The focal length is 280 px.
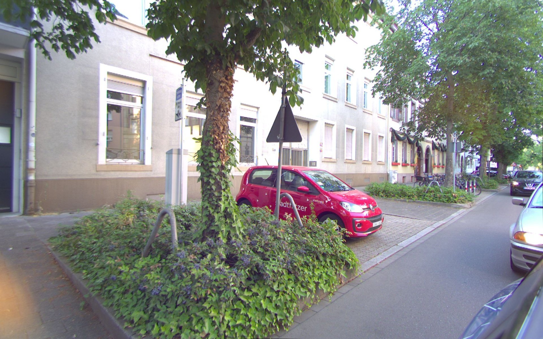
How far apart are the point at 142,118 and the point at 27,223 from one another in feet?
13.0

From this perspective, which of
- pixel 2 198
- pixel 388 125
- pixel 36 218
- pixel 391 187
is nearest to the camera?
pixel 36 218

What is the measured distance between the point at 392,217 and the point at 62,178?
9047mm

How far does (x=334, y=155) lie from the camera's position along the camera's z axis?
16.5 meters

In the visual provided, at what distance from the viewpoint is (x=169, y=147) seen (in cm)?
3577

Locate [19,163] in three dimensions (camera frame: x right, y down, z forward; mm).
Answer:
(-6028, -68, 6805)

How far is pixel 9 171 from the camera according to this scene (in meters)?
6.76

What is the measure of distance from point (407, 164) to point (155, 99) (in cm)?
2367

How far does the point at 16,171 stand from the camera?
675cm

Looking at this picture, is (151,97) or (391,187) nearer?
(151,97)

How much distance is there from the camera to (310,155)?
15.5 meters

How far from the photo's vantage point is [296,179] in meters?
7.17

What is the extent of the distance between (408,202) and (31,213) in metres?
12.2

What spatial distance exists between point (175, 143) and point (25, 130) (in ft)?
97.2

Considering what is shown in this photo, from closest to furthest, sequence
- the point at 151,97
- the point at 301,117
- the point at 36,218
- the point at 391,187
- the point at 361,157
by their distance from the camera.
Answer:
the point at 36,218 < the point at 151,97 < the point at 391,187 < the point at 301,117 < the point at 361,157

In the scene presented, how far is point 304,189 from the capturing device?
231 inches

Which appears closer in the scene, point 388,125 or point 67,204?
point 67,204

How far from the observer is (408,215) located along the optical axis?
881 centimetres

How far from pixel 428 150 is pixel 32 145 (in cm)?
3419

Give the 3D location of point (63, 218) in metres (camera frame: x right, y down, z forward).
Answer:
(-4.61, 1.13, 6.34)

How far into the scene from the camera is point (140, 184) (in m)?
8.33

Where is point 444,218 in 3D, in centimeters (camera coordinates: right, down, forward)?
(535, 152, 849)

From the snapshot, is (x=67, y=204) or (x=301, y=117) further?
(x=301, y=117)
